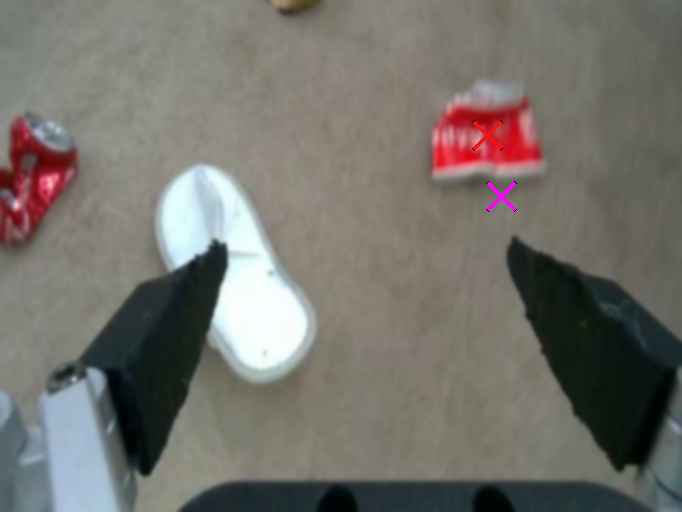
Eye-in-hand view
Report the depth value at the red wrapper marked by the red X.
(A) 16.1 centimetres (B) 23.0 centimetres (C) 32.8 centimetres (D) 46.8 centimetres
D
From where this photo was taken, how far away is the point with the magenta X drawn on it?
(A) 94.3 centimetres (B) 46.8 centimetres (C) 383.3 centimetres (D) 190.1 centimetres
B
